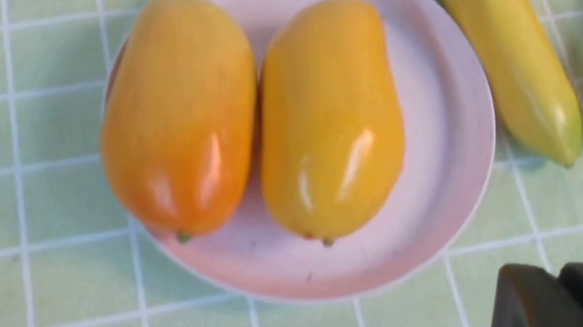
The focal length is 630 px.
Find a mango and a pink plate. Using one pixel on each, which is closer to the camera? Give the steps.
Mango: at (331, 112), depth ≈ 25.6 cm
Pink plate: at (250, 256), depth ≈ 29.5 cm
Comparison: 25.6 < 29.5
Answer: mango
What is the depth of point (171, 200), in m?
0.25
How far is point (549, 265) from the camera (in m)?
0.30
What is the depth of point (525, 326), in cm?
9.0
